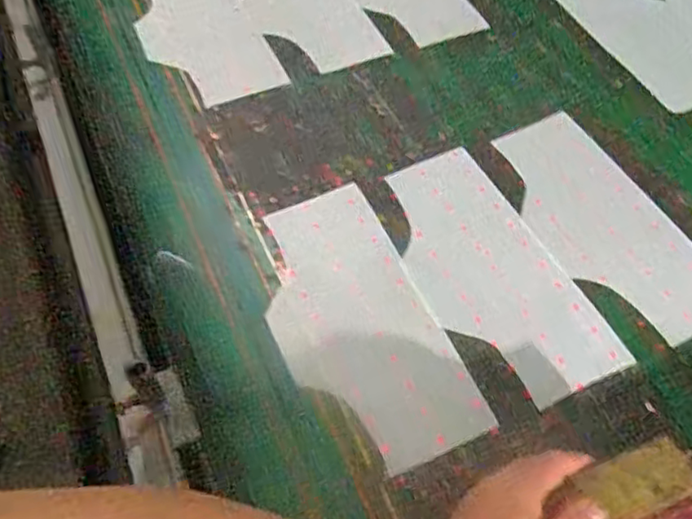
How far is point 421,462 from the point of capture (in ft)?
1.83

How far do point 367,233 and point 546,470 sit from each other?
309mm

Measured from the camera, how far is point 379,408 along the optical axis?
585mm

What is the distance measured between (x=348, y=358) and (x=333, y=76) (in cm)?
41.5

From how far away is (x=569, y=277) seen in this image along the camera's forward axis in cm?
66.0

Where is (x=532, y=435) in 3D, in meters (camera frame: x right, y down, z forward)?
(0.168, 0.159, 0.562)

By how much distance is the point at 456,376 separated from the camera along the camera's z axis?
0.59 metres

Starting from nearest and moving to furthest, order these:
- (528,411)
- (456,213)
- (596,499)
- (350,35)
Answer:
(596,499), (528,411), (456,213), (350,35)

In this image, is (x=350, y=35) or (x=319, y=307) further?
(x=350, y=35)

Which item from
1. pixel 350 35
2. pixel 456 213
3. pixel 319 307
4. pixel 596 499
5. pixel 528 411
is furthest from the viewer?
pixel 350 35

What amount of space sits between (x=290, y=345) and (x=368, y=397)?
3.63 inches

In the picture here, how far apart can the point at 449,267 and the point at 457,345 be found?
9.0cm

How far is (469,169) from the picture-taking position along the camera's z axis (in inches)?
29.16

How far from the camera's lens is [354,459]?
0.57m

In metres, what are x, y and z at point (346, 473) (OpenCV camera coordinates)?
(0.000, 0.190, 0.560)

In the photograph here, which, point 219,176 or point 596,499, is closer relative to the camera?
point 596,499

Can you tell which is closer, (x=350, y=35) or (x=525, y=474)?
(x=525, y=474)

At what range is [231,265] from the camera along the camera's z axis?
26.96 inches

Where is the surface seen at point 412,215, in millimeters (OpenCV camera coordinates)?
(75, -49, 697)

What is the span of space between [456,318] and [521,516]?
225mm

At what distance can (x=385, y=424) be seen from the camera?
57.9cm

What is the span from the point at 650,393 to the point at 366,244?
31.3cm

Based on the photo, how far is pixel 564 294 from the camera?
64.6 centimetres
